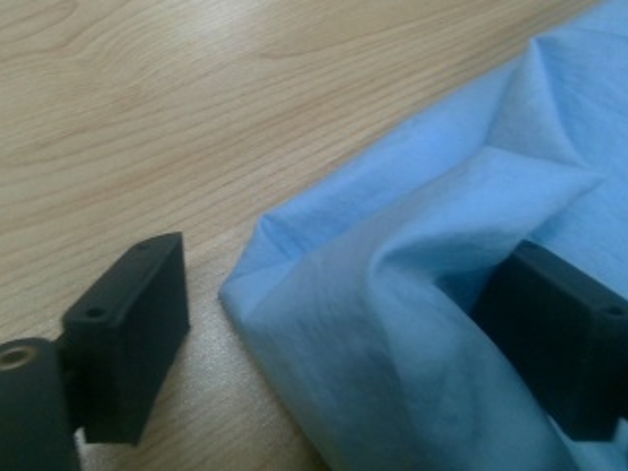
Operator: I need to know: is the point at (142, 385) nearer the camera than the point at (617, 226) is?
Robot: Yes
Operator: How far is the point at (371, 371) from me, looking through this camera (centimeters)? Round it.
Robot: 7 centimeters
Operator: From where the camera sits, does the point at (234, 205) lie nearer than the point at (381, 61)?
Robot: Yes
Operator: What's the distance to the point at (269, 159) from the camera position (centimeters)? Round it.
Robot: 13 centimeters
